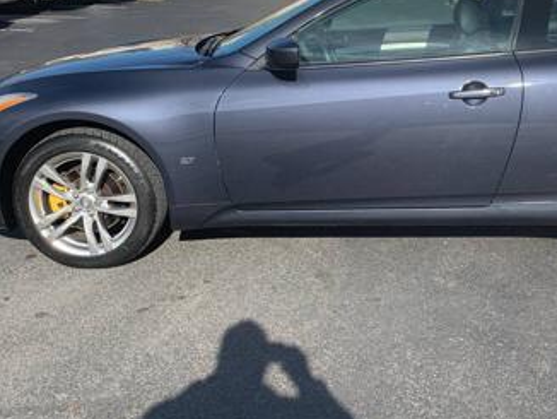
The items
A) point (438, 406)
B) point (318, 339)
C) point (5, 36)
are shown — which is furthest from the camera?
point (5, 36)

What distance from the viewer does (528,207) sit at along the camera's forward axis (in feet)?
12.7

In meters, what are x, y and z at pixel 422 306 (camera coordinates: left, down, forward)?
(-0.67, 0.45, 3.63)

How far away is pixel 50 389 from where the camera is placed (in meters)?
3.15

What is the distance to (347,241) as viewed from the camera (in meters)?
4.42

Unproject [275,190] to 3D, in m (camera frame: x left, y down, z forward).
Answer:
(0.01, -0.09, 3.96)

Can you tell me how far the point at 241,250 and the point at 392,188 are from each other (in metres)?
0.95

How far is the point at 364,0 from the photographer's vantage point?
13.0 ft

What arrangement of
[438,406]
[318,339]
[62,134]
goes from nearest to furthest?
[438,406] < [318,339] < [62,134]

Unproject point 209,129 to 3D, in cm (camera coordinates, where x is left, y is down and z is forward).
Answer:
(33, -39, 392)

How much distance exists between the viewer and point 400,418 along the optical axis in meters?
2.82

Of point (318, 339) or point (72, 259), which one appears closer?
point (318, 339)

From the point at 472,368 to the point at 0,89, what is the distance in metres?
2.82

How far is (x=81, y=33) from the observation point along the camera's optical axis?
15026mm

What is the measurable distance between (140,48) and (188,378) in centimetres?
228

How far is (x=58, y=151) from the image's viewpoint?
4148mm

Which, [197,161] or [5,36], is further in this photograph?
[5,36]

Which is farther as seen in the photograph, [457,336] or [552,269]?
[552,269]

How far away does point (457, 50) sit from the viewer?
3.85 meters

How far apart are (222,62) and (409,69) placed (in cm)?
93

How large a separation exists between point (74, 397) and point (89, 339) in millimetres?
454

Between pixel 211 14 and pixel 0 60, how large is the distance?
8820 mm

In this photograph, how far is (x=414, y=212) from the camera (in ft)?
13.0
